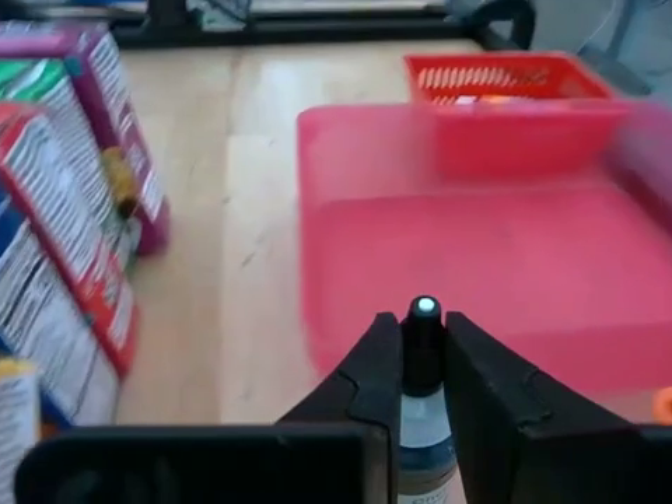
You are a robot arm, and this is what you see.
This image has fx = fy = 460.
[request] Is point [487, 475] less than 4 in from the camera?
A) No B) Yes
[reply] B
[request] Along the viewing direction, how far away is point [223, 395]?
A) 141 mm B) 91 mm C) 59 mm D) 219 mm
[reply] D
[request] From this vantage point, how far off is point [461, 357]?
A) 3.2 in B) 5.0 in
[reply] A
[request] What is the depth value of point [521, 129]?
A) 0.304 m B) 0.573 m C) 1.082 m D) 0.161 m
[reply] A
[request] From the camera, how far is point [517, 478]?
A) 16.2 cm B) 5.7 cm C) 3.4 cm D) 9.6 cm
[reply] B
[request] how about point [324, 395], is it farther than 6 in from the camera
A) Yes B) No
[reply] B
